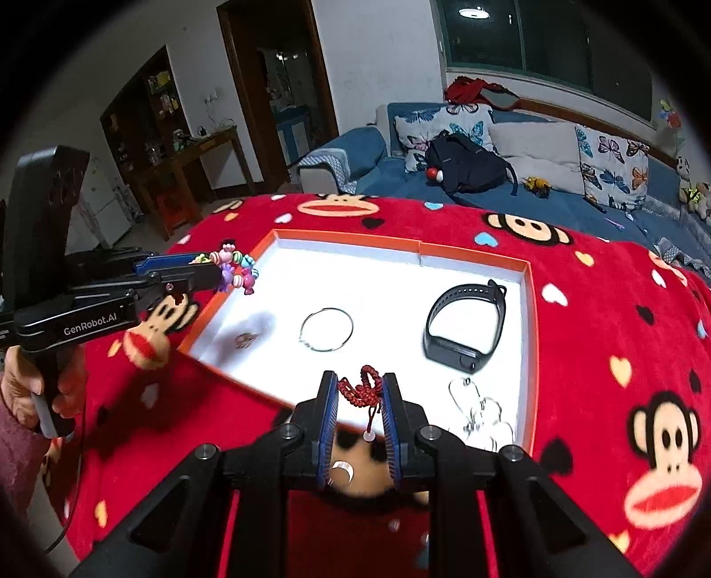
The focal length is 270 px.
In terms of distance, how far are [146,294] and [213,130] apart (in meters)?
2.804

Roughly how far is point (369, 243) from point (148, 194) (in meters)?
2.759

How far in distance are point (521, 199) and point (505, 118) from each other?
1.988 feet

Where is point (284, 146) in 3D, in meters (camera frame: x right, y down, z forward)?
(-0.814, -1.805, 2.600)

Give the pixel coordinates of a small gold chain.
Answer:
(245, 340)

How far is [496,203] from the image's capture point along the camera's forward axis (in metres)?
1.001

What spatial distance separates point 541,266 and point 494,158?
1.156 meters

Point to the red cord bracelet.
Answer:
(361,391)

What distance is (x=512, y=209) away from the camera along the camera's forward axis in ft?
3.164

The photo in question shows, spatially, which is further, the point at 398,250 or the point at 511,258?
the point at 398,250

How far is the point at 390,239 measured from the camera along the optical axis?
0.916 ft

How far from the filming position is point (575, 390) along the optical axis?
164mm

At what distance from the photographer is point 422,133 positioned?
129.8cm

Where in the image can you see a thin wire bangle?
(327, 329)

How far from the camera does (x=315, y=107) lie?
2938 mm

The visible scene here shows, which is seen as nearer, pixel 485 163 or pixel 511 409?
pixel 511 409

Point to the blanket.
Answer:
[600, 320]

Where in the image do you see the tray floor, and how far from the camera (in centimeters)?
(391,280), 27.4 centimeters

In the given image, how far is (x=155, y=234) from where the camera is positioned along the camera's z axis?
2.504 m

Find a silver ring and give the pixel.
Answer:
(342, 467)

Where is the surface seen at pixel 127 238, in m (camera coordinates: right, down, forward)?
(-3.286, -0.987, 2.797)

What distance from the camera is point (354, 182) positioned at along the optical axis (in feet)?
4.189
